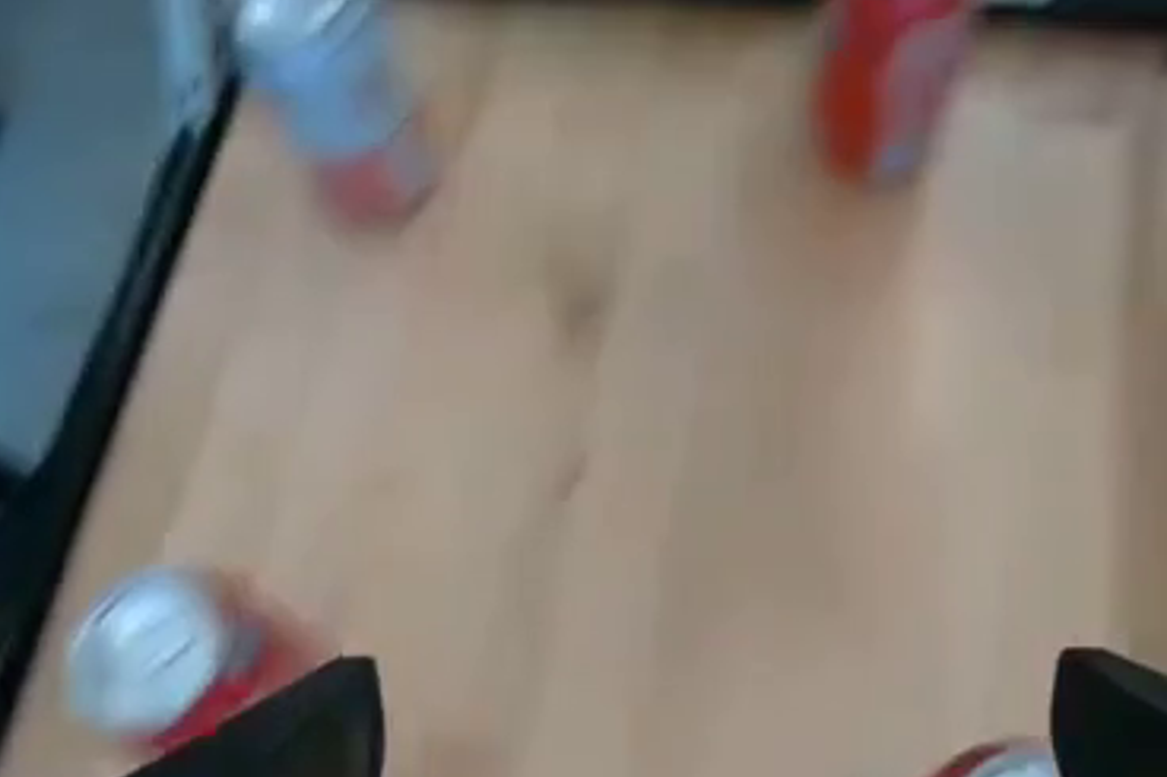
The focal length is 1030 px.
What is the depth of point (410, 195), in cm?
51.8
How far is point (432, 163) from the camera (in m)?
0.528
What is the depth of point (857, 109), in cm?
46.6
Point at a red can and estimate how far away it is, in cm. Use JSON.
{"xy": [914, 23], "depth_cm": 41.5}
